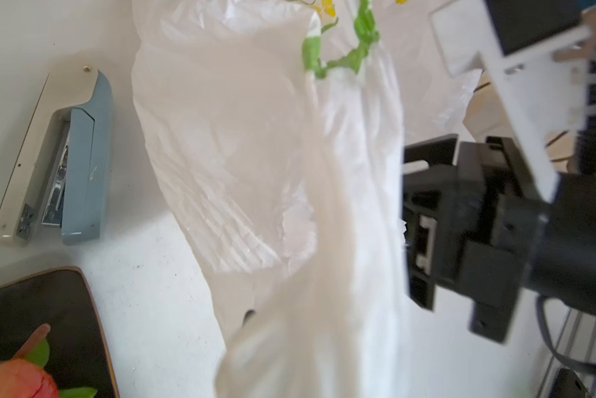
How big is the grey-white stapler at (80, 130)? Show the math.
Actual size ≈ 13.0 cm
Edges: (48, 225), (100, 72)
Size in pixels = √((100 - 48)² + (225 - 72)²) = 162 px
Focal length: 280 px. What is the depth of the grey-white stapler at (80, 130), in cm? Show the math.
Depth = focal length × actual size / size in pixels = 280 × 13.0 / 162 = 22.5 cm
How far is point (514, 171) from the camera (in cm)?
12.5
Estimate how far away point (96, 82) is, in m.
0.255
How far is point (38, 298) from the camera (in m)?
0.204
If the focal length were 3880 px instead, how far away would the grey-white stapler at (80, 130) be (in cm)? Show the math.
Depth = focal length × actual size / size in pixels = 3880 × 13.0 / 162 = 311.4 cm
